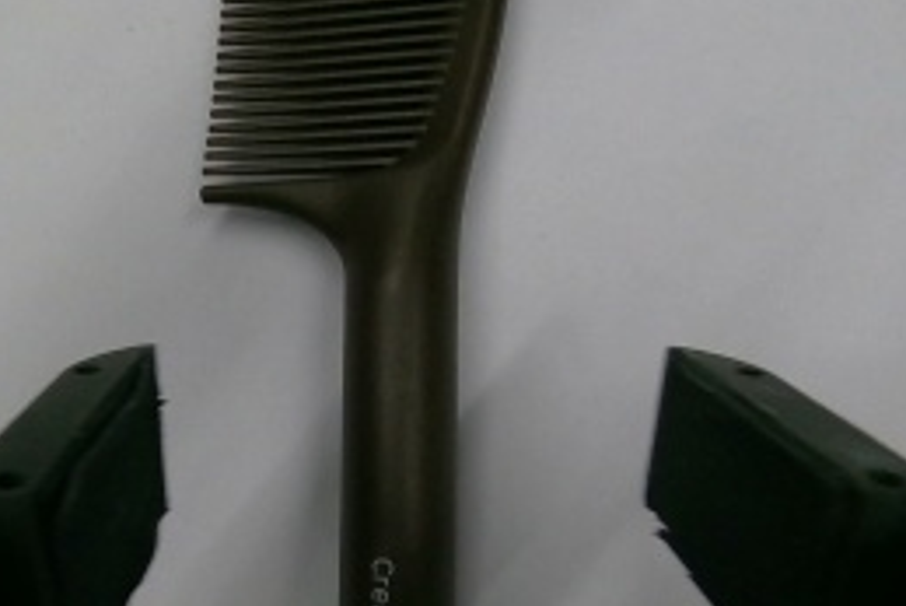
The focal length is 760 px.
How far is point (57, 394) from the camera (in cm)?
8.7
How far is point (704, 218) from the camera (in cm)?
13.0
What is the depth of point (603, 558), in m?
0.131
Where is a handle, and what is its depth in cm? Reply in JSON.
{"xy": [404, 274], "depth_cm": 12.1}
